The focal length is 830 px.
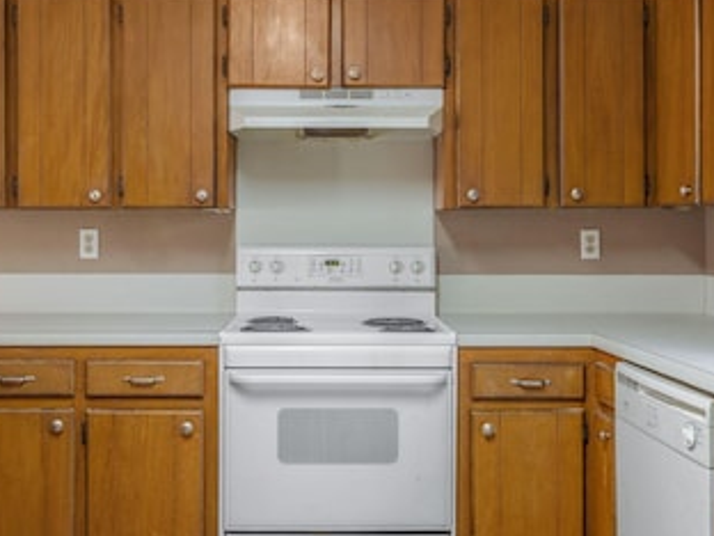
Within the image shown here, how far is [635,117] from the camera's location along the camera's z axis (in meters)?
2.99

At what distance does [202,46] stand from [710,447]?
6.74ft

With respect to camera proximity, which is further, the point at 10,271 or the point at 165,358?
the point at 10,271

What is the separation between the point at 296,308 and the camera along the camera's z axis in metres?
3.14

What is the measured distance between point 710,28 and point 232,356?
70.2 inches

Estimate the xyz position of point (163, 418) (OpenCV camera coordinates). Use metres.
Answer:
(-0.62, 0.48, 2.67)

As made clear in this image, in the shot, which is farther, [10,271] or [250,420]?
[10,271]

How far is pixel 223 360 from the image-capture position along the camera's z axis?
266 centimetres

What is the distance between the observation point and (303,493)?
2.68 metres

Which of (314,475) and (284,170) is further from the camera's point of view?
(284,170)

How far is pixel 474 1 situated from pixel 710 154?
99cm

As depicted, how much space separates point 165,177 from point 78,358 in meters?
0.70

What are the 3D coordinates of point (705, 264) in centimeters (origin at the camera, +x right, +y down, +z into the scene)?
(137, -2, 332)

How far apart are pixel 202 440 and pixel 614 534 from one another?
1307 mm

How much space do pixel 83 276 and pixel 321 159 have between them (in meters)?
1.04

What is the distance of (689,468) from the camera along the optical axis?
6.69 feet

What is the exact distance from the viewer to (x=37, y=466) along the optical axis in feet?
8.73

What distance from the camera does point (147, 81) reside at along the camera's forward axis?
2898 millimetres

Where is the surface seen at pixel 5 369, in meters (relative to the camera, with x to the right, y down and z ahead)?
(-1.13, 0.33, 2.65)

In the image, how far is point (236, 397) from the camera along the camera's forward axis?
105 inches

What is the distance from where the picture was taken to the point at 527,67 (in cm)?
297
